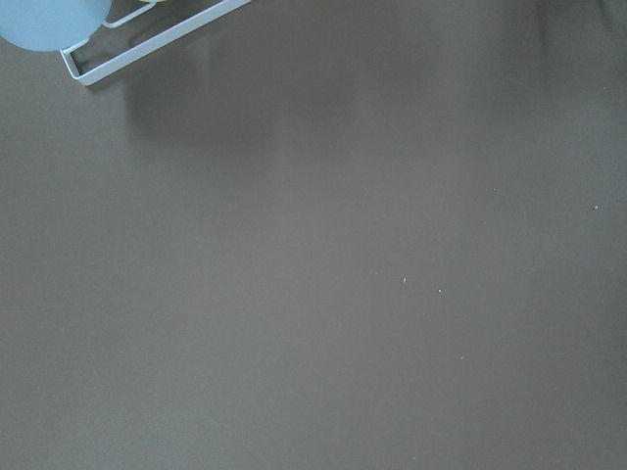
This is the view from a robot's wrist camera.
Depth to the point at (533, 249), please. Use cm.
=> 33.8
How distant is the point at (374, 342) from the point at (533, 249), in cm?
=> 13.6
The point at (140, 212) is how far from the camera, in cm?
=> 35.7
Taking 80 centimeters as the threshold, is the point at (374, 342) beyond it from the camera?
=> nope
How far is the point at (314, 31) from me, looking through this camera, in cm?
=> 35.6
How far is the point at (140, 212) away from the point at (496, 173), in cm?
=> 27.4
